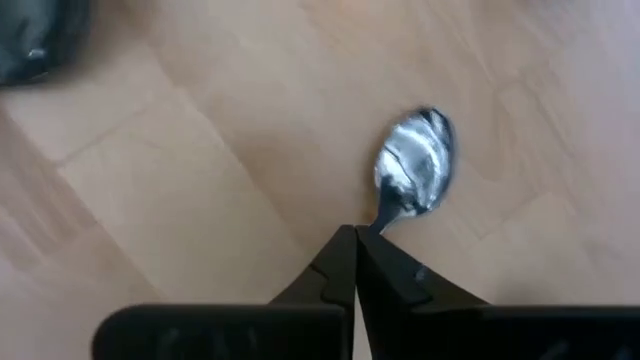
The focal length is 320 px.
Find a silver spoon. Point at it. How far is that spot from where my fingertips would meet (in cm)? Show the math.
Where the fingertips would meet: at (353, 236), depth ≈ 10.9 cm
Silver spoon: at (417, 163), depth ≈ 10.2 cm
Forward = object depth - fingertip depth = 10.2 - 10.9 = -0.7 cm
Right of the fingertips ≈ 2.0 cm
Down from the fingertips ≈ -2.4 cm
Straight-line distance = √(forward² + right² + down²) = √((-0.7)² + 2.0² + (-2.4)²) = 3.2 cm
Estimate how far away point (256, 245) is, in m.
0.106
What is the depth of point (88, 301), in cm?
9.9
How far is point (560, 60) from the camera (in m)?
0.117
